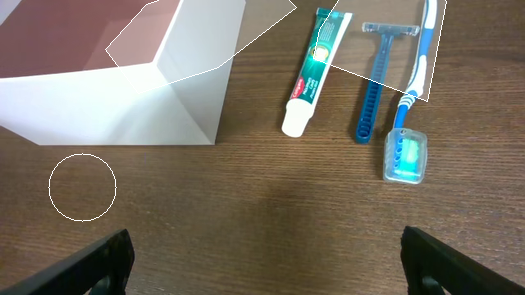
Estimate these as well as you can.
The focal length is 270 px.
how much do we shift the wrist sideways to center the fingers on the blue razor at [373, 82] 8.9 centimeters right
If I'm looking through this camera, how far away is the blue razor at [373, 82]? 21.1 centimeters
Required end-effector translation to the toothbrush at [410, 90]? 11.1 centimeters right, 2.7 centimeters up, 12.6 centimeters forward
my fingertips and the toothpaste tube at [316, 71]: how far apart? 16.0 centimeters
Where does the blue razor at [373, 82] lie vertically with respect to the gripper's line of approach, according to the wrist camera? 3.0 centimeters up
